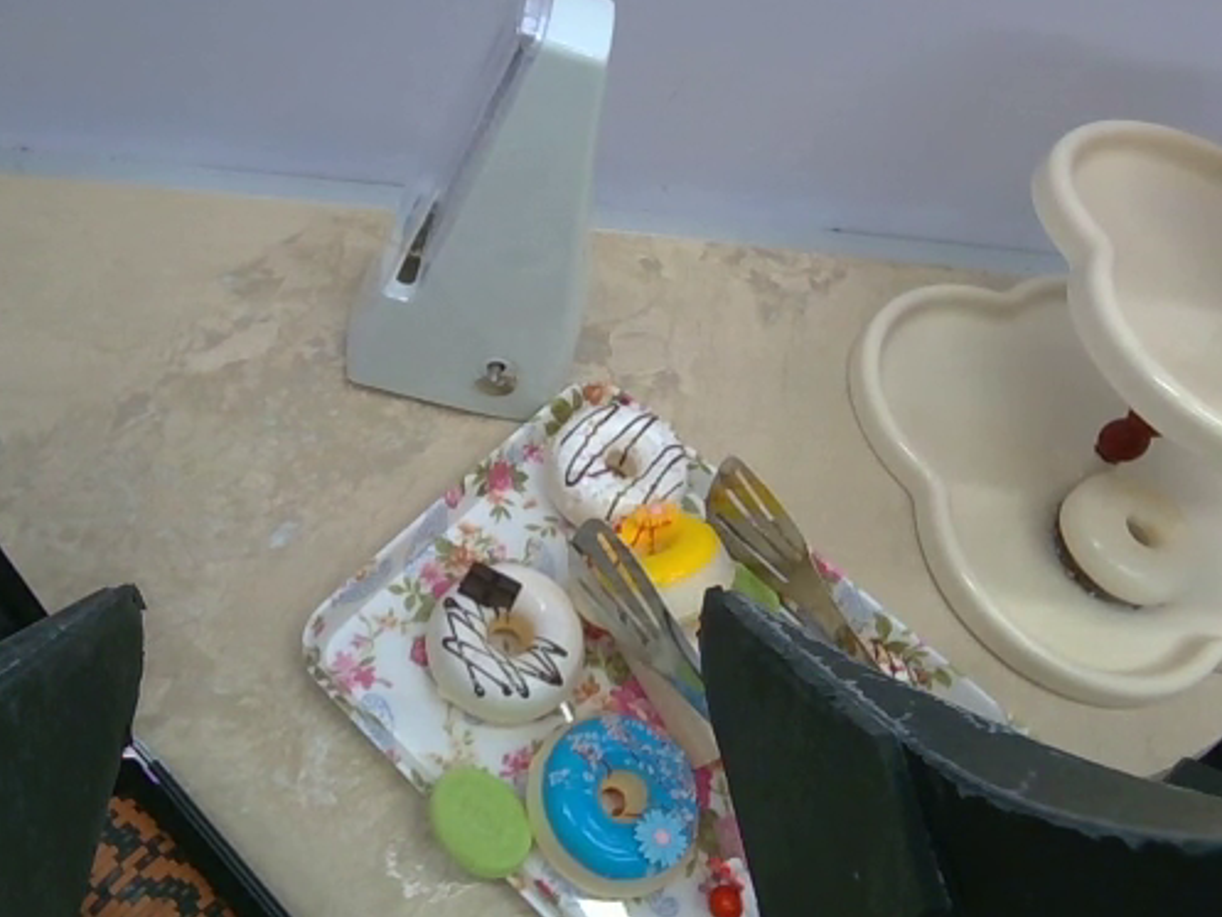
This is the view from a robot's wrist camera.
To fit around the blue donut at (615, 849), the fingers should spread 61 mm.
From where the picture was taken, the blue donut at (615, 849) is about 358 mm away.
